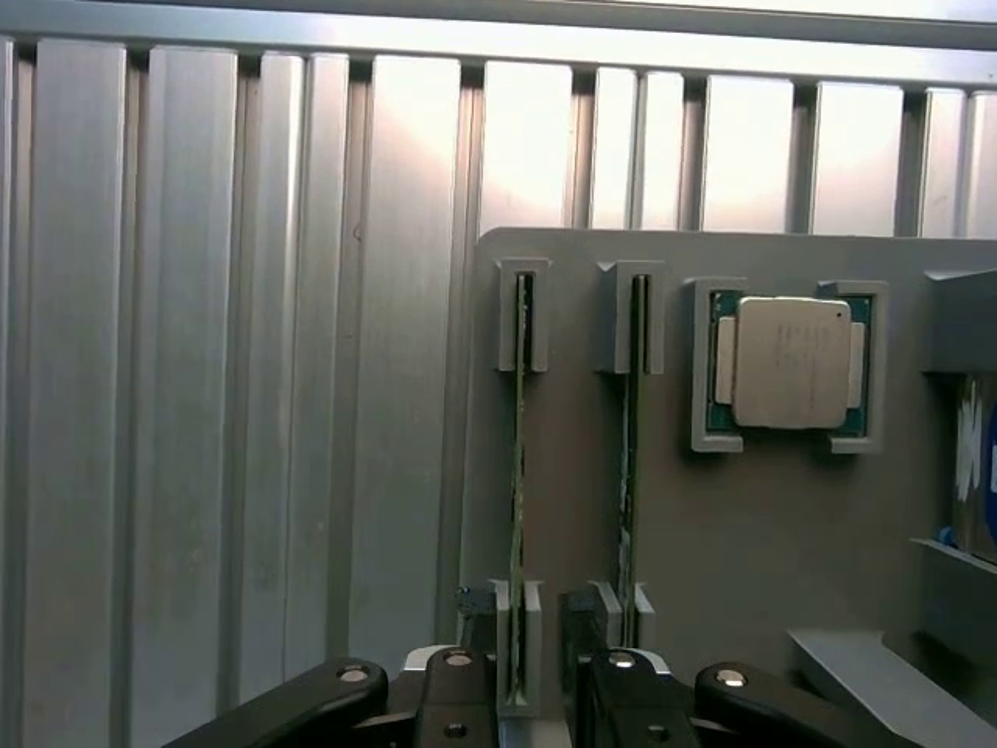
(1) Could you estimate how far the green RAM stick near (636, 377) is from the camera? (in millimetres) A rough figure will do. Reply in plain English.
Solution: From the viewpoint of this photo, the green RAM stick near (636, 377) is 190 millimetres away.
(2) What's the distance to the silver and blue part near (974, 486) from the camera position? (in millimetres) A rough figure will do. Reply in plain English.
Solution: The scene depth at the silver and blue part near (974, 486) is 201 millimetres.
